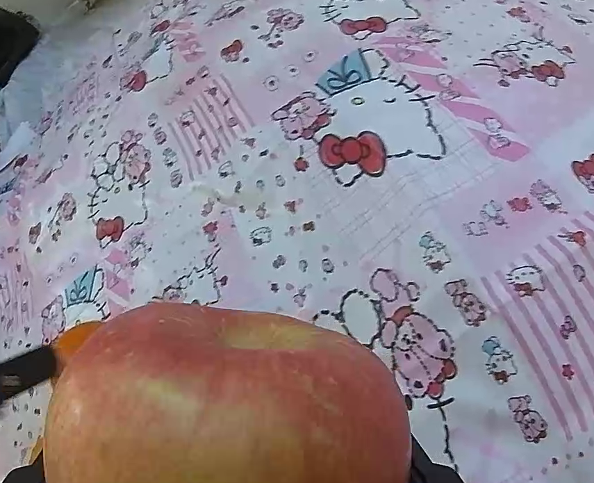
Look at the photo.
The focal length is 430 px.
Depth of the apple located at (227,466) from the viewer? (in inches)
About 2.4 inches.
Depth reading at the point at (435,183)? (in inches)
About 10.4 inches.
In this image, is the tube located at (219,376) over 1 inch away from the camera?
I can't see the tube here.
